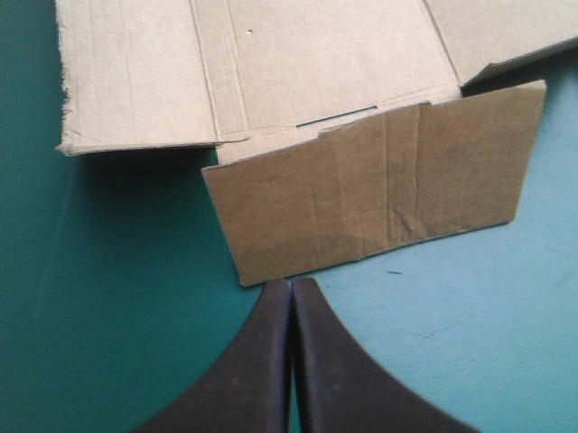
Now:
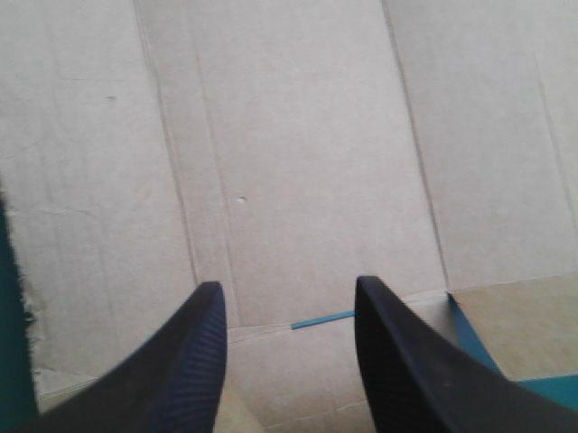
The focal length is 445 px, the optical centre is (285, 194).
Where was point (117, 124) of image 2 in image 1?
out of view
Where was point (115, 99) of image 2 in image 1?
out of view
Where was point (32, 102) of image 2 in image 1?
out of view
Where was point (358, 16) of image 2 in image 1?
out of view
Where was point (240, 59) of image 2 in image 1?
out of view
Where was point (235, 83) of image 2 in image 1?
out of view
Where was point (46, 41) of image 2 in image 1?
out of view
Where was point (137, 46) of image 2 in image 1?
out of view
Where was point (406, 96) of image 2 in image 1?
out of view
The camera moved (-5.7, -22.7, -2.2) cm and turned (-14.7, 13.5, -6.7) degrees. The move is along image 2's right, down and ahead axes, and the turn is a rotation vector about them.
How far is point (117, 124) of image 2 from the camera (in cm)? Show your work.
Match in image 1: out of view, so can't triangulate
Depth by eye ≈ 30.0 cm
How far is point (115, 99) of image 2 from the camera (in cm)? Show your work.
Match in image 1: out of view, so can't triangulate
Depth by eye ≈ 30.1 cm
